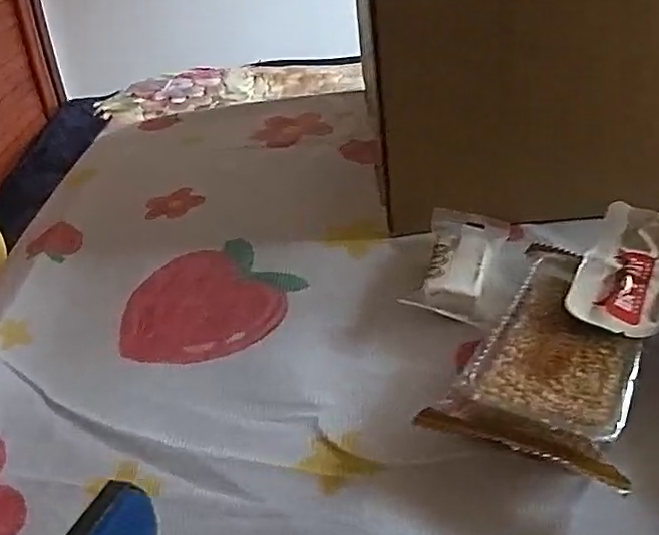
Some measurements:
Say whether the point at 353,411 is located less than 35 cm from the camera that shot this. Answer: Yes.
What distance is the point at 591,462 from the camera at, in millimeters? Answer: 152 mm.
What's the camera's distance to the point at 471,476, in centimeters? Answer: 17.2 cm.
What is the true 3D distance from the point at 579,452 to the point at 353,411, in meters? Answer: 0.076 m.
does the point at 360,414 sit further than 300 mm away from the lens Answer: No.
